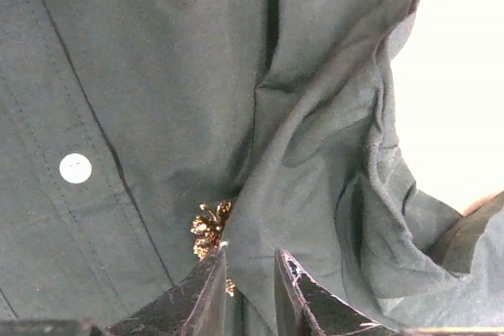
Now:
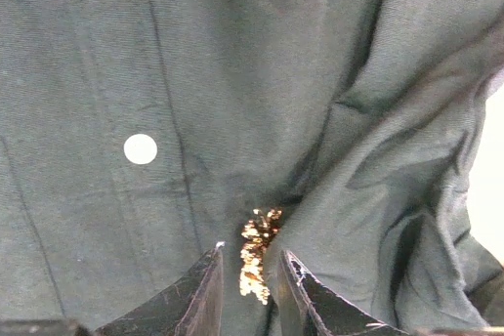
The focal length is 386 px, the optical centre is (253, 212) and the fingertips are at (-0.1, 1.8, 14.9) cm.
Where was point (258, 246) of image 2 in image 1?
[211, 240]
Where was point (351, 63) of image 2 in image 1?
[265, 47]
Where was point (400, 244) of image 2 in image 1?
[353, 212]
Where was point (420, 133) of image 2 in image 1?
[337, 99]
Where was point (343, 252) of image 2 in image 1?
[297, 230]
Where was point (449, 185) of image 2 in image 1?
[374, 142]
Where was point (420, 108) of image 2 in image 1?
[335, 76]
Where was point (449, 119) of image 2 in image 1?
[359, 80]
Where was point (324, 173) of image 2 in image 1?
[259, 156]
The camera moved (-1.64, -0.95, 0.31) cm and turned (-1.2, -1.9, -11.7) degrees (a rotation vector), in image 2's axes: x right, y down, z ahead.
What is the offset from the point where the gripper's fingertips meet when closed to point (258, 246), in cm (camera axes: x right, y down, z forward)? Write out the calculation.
In image 1: (211, 240)
Lens distortion: small
Without the rotation = (211, 240) rotated by (1.2, 1.9, 11.7) degrees = (220, 224)
Shift in x = 220 - 258 = -38 px
Pixels from centre = 220 - 253 = -33 px
Depth = (focal length * move right - pixels from centre * move ahead) / shift = (386 * (-1.64) - (-33) * 0.31) / (-38) = (-633.04 - (-10.23)) / (-38) = -622.81 / (-38) = 16.4 cm
Right of the camera = (x - centre x) * depth / focal length = (258 - 253) * 16.4 / 386 = 0.2 cm
Down from the camera = (y - centre y) * depth / focal length = (246 - 212) * 16.4 / 386 = 1.4 cm
Offset = (right, down, depth) - fingertips = (0.2, 1.4, 16.4) - (-0.1, 1.8, 14.9) = (0.3, -0.4, 1.5) cm
Would closing now pinch that exact spot? maybe
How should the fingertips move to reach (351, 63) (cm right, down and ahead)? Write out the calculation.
In image 1: (265, 47)
Lens distortion: small
Without the rotation = (265, 47) rotated by (1.2, 1.9, 11.7) degrees = (312, 44)
Shift in x = 312 - 351 = -39 px
Pixels from centre = 312 - 253 = 59 px
Depth = (focal length * move right - pixels from centre * move ahead) / shift = (386 * (-1.64) - 59 * 0.31) / (-39) = (-633.04 - 18.29) / (-39) = -651.33 / (-39) = 16.7 cm
Right of the camera = (x - centre x) * depth / focal length = (351 - 253) * 16.7 / 386 = 4.2 cm
Down from the camera = (y - centre y) * depth / focal length = (63 - 212) * 16.7 / 386 = -6.4 cm
Offset = (right, down, depth) - fingertips = (4.2, -6.4, 16.7) - (-0.1, 1.8, 14.9) = (4.3, -8.2, 1.8) cm
Would closing now pinch that exact spot? no
